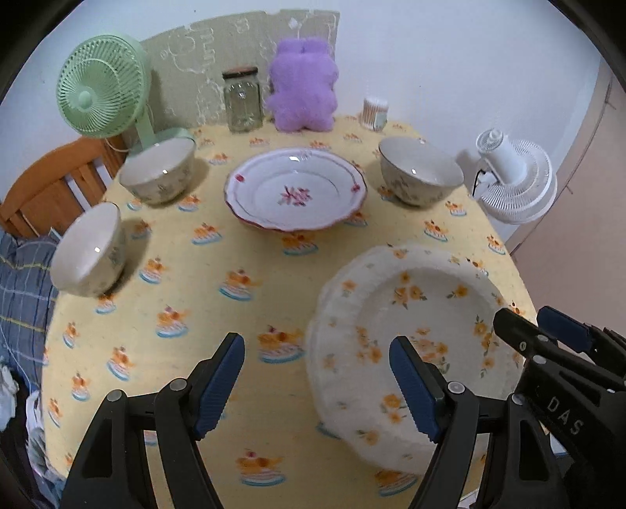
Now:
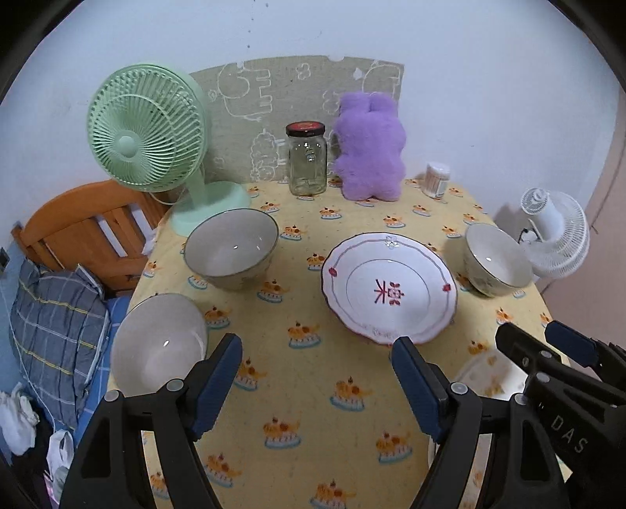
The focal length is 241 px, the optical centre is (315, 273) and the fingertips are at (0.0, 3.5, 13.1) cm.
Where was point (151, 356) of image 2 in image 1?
[85, 261]
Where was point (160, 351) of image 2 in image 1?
[92, 256]
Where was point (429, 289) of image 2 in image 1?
[339, 192]
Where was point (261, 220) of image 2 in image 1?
[185, 144]
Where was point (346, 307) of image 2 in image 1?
[245, 204]
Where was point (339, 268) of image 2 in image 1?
[248, 176]
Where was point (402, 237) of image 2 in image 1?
[316, 150]
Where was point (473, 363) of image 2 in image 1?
[372, 253]
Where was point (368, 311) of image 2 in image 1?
[270, 209]
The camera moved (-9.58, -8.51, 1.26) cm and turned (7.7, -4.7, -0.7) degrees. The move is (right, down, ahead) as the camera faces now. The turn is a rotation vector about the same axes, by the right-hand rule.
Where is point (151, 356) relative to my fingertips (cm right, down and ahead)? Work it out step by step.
Match in image 1: (85, 261)
Lens distortion: too large to triangulate
Estimated depth ≈ 22.2 cm
Right of the camera ≈ -19.3 cm
Down from the camera ≈ 9.7 cm
Offset = (right, down, depth) - fingertips = (-19.3, 9.7, 22.2) - (0.0, 3.5, 13.1) = (-19.3, 6.2, 9.1) cm
Between the fingers? no
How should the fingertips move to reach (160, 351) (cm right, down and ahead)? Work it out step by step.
Match in image 1: (92, 256)
Lens distortion: too large to triangulate
Estimated depth ≈ 23.0 cm
Right of the camera ≈ -18.3 cm
Down from the camera ≈ 9.1 cm
Offset = (right, down, depth) - fingertips = (-18.3, 9.1, 23.0) - (0.0, 3.5, 13.1) = (-18.3, 5.6, 9.9) cm
Between the fingers? no
